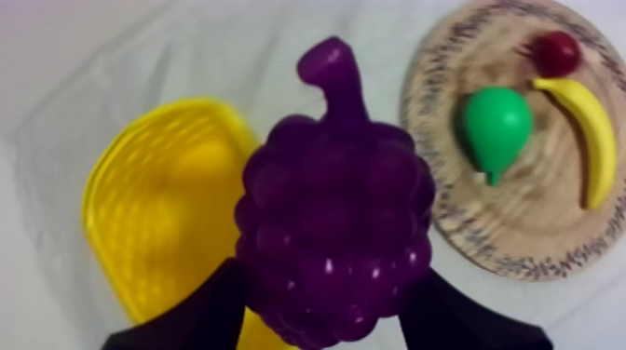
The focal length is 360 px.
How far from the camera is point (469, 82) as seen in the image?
352mm

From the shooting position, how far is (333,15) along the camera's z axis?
381mm

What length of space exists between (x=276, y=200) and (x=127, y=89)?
42.0 centimetres

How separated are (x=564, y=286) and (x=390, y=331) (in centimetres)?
21.4

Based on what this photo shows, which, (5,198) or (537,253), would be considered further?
(5,198)

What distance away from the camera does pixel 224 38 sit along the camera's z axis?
404 millimetres

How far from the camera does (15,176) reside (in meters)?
0.44

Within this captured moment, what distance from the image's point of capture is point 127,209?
34.5 centimetres

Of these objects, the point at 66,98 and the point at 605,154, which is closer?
the point at 605,154

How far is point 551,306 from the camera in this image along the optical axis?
333 millimetres

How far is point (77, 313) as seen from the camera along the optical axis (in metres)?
0.42

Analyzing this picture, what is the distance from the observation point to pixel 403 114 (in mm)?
363

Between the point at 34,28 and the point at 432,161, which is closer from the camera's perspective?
the point at 432,161

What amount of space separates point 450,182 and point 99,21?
507mm

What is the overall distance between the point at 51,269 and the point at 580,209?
71.8cm

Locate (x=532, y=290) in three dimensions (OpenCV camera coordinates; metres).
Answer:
(0.249, 0.128, 0.338)

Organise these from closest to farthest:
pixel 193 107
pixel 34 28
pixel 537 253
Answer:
pixel 193 107 → pixel 537 253 → pixel 34 28

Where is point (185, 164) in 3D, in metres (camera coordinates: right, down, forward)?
(-0.142, -0.016, 0.388)

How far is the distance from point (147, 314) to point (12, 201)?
1.222 ft

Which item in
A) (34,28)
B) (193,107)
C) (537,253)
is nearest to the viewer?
(193,107)

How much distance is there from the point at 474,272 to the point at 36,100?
0.65 meters

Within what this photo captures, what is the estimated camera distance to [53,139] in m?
0.43

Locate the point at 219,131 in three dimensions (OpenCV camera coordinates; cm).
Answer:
(-9.3, -4.7, 35.1)
